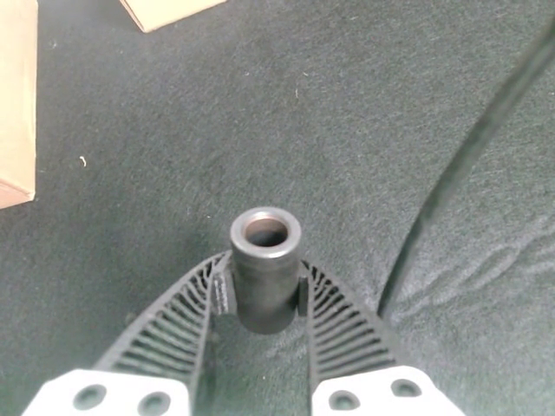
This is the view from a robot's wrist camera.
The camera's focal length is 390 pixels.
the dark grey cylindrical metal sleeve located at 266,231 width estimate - 1.9cm.
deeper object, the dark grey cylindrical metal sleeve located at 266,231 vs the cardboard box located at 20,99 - The cardboard box.
